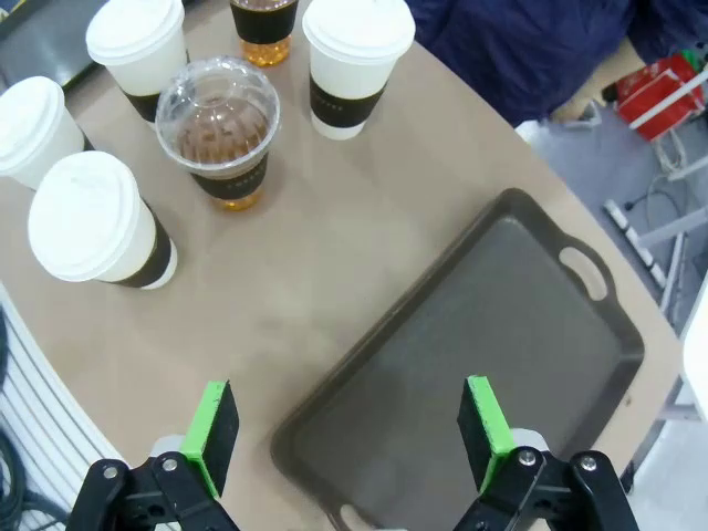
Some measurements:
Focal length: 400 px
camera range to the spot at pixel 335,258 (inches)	15.9
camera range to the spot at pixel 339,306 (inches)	15.6
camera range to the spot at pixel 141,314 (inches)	14.3
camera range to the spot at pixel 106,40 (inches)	9.3
